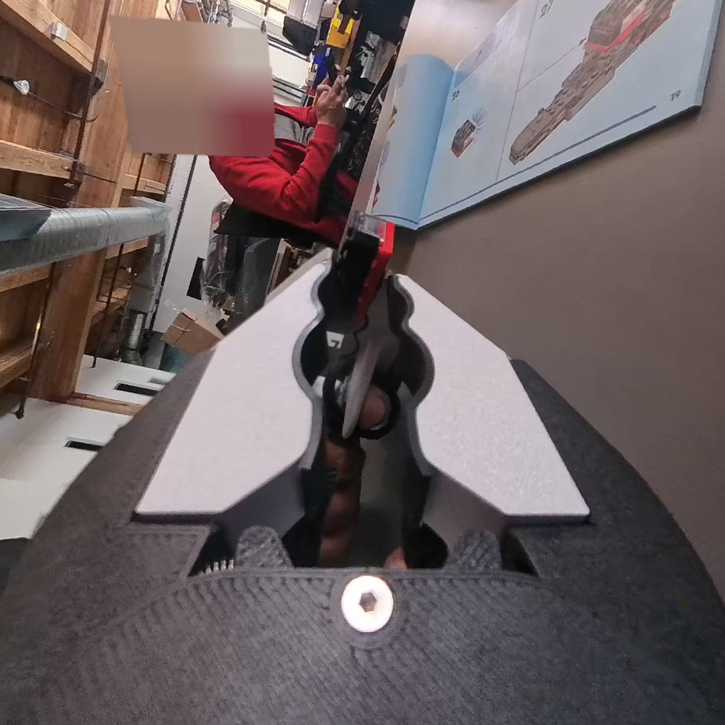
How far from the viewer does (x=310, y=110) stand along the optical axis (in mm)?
1532

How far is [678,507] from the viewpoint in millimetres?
104

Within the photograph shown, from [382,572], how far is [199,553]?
0.084 ft

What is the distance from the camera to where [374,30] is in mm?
2075

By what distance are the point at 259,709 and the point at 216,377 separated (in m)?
0.056

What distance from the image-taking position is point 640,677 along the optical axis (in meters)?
0.049

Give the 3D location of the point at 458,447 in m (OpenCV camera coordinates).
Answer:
(0.017, 0.014, 0.077)

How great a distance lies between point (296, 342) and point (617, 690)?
0.250 ft

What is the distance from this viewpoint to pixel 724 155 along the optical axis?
0.104m

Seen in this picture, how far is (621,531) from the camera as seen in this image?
0.066m

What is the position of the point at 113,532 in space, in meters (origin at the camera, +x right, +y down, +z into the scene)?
(-0.035, 0.023, 0.065)

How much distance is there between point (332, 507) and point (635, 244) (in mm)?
167

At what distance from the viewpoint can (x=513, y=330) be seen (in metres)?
0.174

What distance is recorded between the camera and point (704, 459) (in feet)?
0.330

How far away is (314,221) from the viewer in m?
1.260

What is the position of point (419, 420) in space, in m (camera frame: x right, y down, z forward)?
(0.011, 0.010, 0.082)
